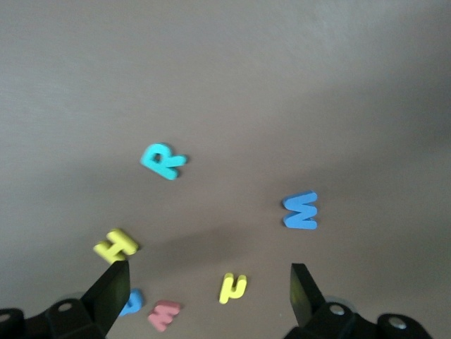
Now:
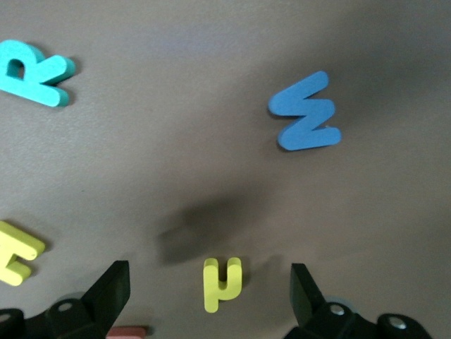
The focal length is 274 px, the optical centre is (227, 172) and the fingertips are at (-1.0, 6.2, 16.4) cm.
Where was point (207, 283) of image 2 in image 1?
[224, 286]
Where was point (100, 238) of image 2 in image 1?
[170, 249]
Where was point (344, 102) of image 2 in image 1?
[322, 210]
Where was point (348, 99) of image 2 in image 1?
[325, 208]
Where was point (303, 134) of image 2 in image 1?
[297, 221]
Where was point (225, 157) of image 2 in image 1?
[252, 222]
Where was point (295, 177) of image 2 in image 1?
[288, 240]
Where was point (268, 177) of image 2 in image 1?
[273, 237]
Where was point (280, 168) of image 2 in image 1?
[281, 234]
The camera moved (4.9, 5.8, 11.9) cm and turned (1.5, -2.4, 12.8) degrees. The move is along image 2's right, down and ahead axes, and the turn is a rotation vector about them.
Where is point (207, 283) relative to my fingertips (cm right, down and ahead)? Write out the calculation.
In image 1: (224, 286)
Lens distortion: small
Corrected for the turn = (224, 286) rotated by (-1.5, 2.4, -12.8) degrees = (262, 291)
Parallax in x = 262 - 207 = 55 px
Pixels from centre = 262 - 227 = 35 px
Depth = (focal length · move right - pixels from centre · move ahead) / parallax = (274 · 4.9 - 35 · 11.9) / 55 = (1342.6 - 416.5) / 55 = 926.1 / 55 = 16.8 cm
Right of the camera = (x - centre x) · depth / focal length = (207 - 227) · 16.8 / 274 = -1.2 cm
Down from the camera = (y - centre y) · depth / focal length = (283 - 172) · 16.8 / 274 = 6.8 cm
Offset = (right, down, depth) - fingertips = (-1.2, 6.8, 16.8) - (-1.0, 6.2, 16.4) = (-0.2, 0.6, 0.4) cm
Between the fingers? yes
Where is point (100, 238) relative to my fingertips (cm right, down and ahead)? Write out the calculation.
In image 1: (170, 249)
Lens distortion: small
Corrected for the turn = (170, 249) rotated by (-1.5, 2.4, -12.8) degrees = (201, 266)
Parallax in x = 201 - 100 = 101 px
Pixels from centre = 201 - 227 = -26 px
Depth = (focal length · move right - pixels from centre · move ahead) / parallax = (274 · 4.9 - (-26) · 11.9) / 101 = (1342.6 - (-309.4)) / 101 = 1652 / 101 = 16.4 cm
Right of the camera = (x - centre x) · depth / focal length = (100 - 227) · 16.4 / 274 = -7.6 cm
Down from the camera = (y - centre y) · depth / focal length = (238 - 172) · 16.4 / 274 = 4.0 cm
Offset = (right, down, depth) - fingertips = (-7.6, 4.0, 16.4) - (-1.0, 6.2, 16.4) = (-6.6, -2.2, 0.0) cm
Between the fingers? no
